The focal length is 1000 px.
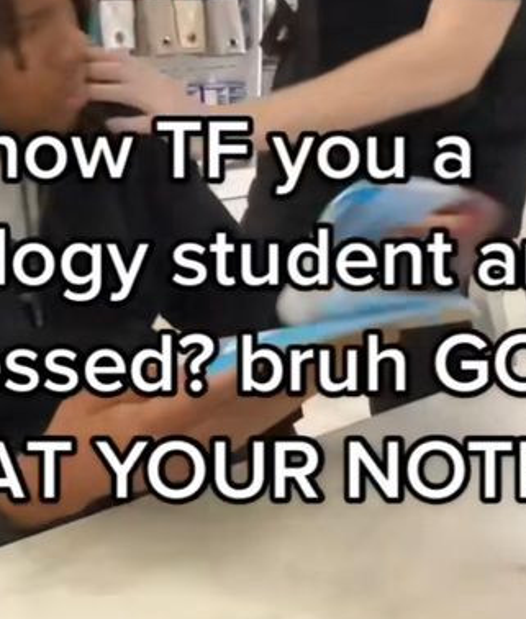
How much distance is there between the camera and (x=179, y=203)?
87cm

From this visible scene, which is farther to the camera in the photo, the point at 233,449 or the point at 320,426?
the point at 320,426

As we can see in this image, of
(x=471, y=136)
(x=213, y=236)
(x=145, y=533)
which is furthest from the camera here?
(x=213, y=236)

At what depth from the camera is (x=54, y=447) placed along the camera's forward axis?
1.80 feet

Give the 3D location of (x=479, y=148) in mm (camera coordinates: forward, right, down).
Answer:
(658, 137, -103)

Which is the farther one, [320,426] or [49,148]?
[320,426]

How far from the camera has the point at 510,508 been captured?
0.60m

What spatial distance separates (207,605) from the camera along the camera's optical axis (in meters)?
0.50

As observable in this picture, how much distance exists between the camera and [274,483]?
1.95 feet

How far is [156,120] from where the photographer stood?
2.14 ft

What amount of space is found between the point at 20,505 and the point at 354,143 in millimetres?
304

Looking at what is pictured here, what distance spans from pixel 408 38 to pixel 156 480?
0.97 ft

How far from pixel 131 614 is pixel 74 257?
0.37 meters

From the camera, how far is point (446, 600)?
511mm

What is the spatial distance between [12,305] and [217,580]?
1.05 feet

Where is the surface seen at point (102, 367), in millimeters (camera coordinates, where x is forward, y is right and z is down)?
(628, -102, 37)

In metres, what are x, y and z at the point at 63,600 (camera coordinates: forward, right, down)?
(0.49, -0.10, 0.15)

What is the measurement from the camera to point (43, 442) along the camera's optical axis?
55 centimetres

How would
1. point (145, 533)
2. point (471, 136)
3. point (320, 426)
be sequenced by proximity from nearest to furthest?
1. point (145, 533)
2. point (471, 136)
3. point (320, 426)

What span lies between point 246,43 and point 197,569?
16.3 inches

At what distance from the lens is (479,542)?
1.84 feet

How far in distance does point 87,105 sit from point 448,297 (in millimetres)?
247

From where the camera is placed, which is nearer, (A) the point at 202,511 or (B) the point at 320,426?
(A) the point at 202,511
